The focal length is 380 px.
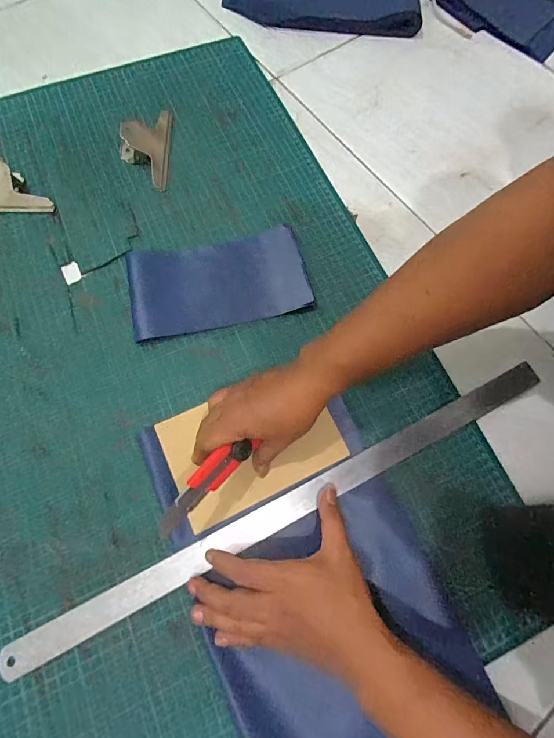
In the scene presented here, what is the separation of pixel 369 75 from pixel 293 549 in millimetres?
684

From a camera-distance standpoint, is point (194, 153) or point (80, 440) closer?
point (80, 440)

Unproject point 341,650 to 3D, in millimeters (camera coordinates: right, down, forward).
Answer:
(50, 216, 321)

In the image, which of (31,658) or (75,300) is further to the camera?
(75,300)

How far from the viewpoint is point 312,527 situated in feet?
1.30

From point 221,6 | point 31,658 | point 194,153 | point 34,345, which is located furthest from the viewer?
point 221,6

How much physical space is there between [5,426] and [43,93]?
486mm

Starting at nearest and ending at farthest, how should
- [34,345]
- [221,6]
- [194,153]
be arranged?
[34,345] → [194,153] → [221,6]

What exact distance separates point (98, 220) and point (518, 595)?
64.1 centimetres

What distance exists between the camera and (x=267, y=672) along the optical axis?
15.10 inches

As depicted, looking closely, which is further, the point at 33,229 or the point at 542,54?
the point at 542,54

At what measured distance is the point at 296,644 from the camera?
34.2cm

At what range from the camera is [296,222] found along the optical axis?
493 mm

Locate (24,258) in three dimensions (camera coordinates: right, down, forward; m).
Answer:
(-0.322, -0.144, 0.462)

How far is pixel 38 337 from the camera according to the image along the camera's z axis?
44.5cm

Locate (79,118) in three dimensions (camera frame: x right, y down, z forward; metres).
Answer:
(-0.288, -0.367, 0.508)

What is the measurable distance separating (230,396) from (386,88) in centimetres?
55.8

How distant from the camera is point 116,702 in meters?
0.37

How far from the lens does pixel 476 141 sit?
55.2 centimetres

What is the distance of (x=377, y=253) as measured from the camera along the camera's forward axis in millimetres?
494

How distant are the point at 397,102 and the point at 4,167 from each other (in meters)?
0.57

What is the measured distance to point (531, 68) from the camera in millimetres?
603

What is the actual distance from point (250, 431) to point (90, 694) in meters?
0.28
